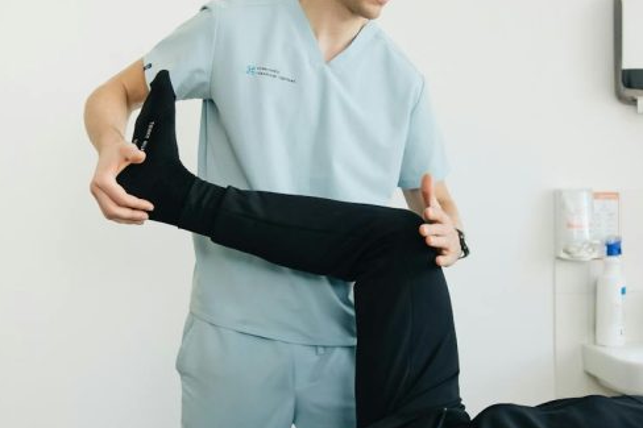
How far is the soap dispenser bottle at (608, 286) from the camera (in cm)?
249.8
